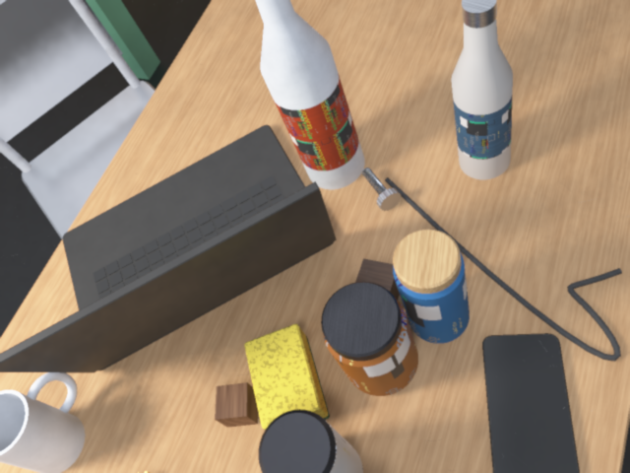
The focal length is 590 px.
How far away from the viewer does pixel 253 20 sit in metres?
0.96

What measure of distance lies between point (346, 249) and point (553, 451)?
303 millimetres

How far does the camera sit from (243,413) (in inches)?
23.56

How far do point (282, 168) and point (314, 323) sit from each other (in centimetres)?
22.1

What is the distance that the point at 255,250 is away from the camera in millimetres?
580

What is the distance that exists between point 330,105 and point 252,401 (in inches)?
12.69

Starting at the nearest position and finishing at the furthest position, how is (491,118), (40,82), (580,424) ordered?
(580,424) → (491,118) → (40,82)

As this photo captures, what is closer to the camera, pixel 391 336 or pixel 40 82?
pixel 391 336

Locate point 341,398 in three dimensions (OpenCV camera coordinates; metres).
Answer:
(0.027, 0.168, 0.615)

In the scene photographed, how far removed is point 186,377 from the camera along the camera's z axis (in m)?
0.67

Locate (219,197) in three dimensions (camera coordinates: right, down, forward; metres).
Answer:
(-0.126, -0.051, 0.779)

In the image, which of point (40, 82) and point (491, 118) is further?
point (40, 82)

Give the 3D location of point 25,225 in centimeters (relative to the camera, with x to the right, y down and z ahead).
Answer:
(-107.1, -4.2, 219.6)

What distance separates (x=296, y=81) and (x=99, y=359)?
0.37 meters

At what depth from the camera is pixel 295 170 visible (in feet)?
2.52

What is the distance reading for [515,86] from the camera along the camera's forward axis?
2.490 feet

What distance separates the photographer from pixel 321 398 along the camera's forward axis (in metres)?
0.60

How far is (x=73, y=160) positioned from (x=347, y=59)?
102.8 cm

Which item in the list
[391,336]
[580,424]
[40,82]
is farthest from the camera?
[40,82]

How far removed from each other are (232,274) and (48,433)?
9.86 inches

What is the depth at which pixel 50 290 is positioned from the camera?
2.593ft

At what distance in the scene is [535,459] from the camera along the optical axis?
533 millimetres

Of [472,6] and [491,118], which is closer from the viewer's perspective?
[472,6]
